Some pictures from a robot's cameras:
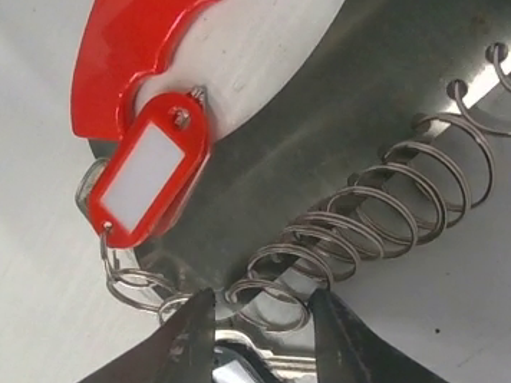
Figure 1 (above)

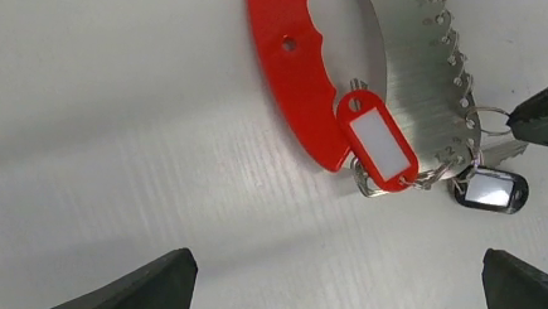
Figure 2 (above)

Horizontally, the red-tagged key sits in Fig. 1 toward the left.
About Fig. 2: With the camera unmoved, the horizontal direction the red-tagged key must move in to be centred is left.
